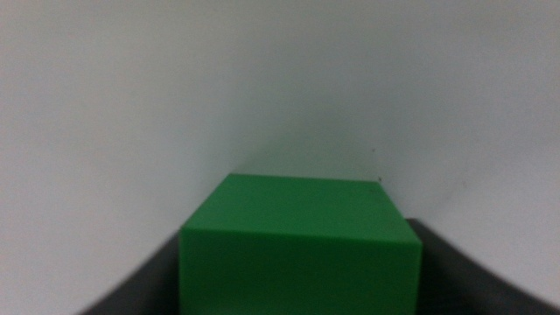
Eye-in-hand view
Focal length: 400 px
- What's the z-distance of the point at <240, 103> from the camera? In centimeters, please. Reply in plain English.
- The camera is separated from the point at <240, 103> by 13.8cm.
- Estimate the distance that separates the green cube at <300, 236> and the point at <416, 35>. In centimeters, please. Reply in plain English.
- The Euclidean distance from the green cube at <300, 236> to the point at <416, 35> measures 8.1cm.
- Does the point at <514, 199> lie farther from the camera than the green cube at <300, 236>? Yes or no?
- yes
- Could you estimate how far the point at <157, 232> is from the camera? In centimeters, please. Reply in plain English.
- The camera is separated from the point at <157, 232> by 14.7cm.
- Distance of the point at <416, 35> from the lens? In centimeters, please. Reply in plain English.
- The point at <416, 35> is at a depth of 13.0cm.
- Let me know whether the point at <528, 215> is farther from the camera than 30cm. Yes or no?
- no
